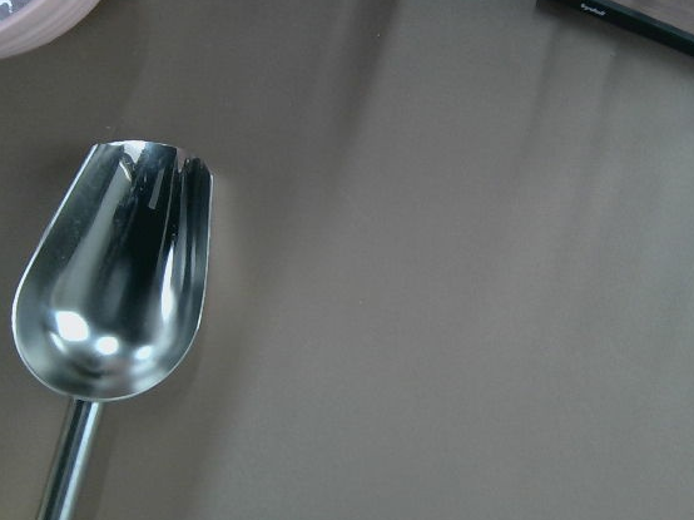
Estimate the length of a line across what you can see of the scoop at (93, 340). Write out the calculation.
Actual size ~ 8.8 cm
Opposite edges: (14, 299), (165, 378)
Apparent size = sqrt((165 - 14)**2 + (378 - 299)**2) = 170 px
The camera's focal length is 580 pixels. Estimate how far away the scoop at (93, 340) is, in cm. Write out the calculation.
Depth = focal length * actual size / apparent size = 580 * 8.8 / 170 = 30.0 cm
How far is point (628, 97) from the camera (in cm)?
36.2
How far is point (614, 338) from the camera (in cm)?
36.5
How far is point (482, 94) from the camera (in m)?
0.36
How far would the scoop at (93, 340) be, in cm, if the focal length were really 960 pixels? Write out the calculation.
Depth = focal length * actual size / apparent size = 960 * 8.8 / 170 = 49.7 cm
